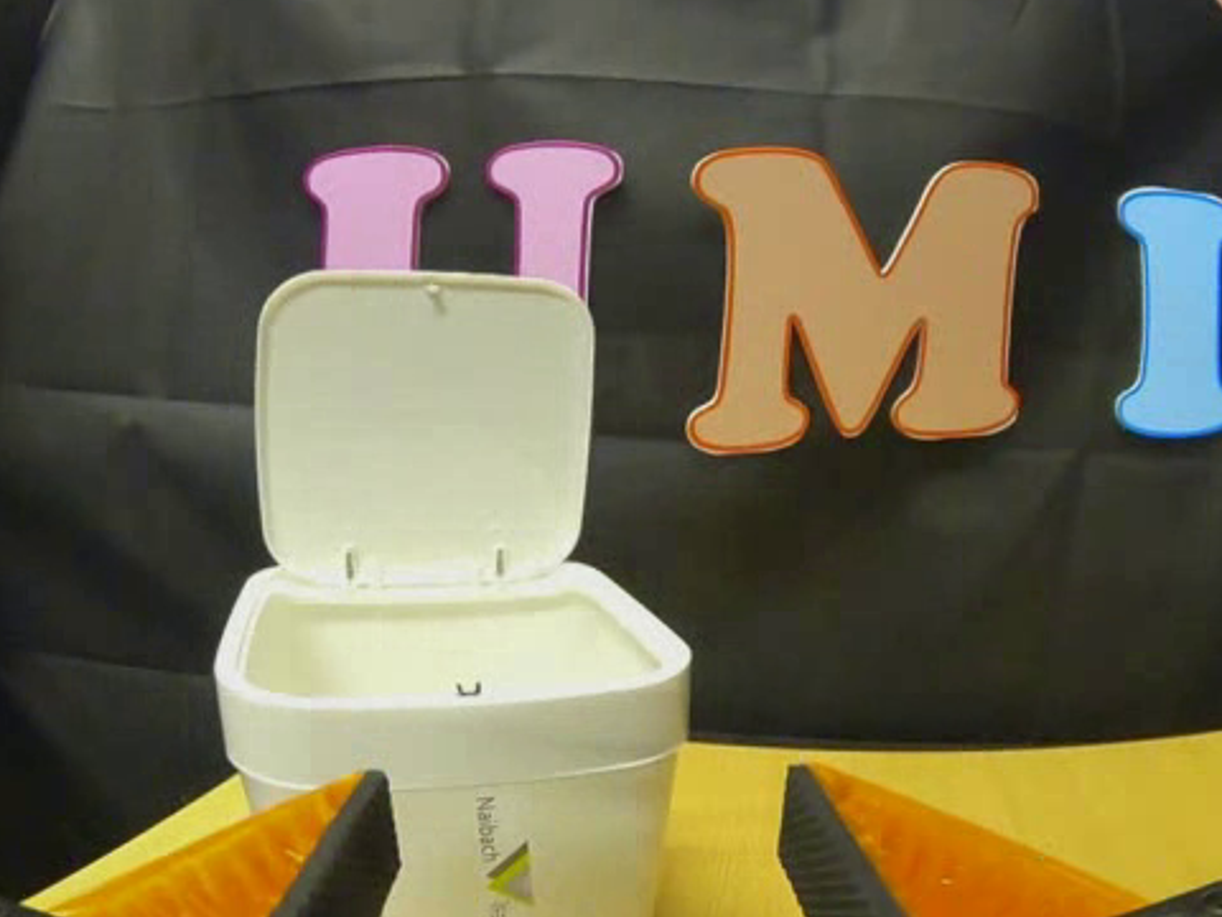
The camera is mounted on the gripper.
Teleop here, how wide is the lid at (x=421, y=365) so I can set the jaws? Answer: approx. 18.8 cm
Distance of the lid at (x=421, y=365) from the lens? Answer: approx. 43.1 cm
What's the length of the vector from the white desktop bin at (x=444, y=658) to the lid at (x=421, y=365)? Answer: approx. 19.7 cm
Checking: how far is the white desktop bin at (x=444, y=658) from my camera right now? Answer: approx. 44.9 cm
